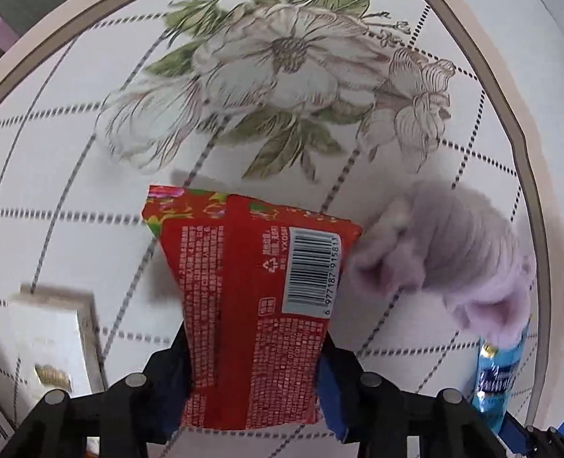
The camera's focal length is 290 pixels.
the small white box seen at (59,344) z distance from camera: 103 mm.
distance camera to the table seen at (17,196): 97 mm.
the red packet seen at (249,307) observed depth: 85 mm.
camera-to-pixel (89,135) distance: 102 mm.
